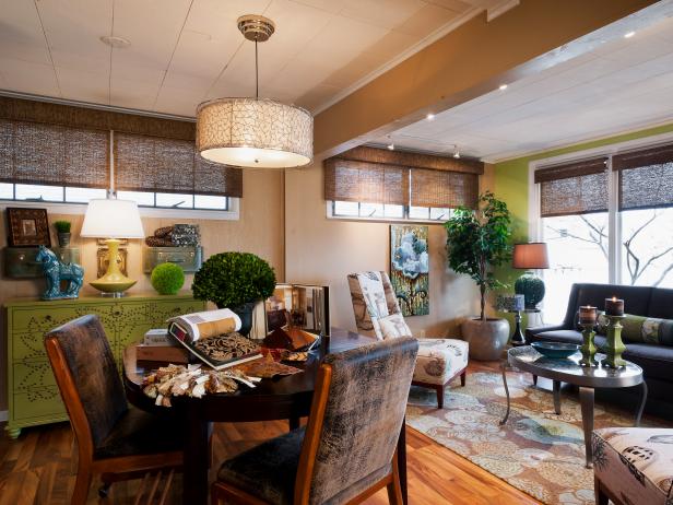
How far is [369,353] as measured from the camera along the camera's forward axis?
1.29m

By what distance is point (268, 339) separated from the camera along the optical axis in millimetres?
1922

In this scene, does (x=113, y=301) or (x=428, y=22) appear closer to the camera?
(x=428, y=22)

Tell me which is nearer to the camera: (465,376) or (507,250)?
(465,376)

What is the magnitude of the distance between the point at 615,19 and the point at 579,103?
6.85ft

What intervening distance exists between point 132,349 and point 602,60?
10.3ft

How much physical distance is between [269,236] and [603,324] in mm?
2755

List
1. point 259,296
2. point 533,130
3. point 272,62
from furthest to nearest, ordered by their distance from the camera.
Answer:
1. point 533,130
2. point 272,62
3. point 259,296

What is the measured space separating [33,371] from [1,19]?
2.11 metres

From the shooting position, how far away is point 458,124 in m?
4.04

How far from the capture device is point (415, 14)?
87.8 inches

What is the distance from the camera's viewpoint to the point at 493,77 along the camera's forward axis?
7.03 feet

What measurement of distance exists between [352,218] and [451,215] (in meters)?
1.41

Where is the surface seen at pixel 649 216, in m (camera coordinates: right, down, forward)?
(2.95, -0.33, 4.18)

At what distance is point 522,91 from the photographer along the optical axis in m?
3.25

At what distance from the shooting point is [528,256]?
4723 millimetres

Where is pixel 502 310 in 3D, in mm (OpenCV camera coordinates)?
(1949, 688, 5230)

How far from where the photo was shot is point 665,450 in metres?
1.65

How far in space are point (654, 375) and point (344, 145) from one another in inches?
112

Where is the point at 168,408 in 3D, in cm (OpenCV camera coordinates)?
(-54, 50, 142)

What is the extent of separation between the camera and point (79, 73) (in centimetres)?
291

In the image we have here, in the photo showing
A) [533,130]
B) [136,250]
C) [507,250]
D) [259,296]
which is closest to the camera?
[259,296]

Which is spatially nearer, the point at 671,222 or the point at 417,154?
the point at 671,222
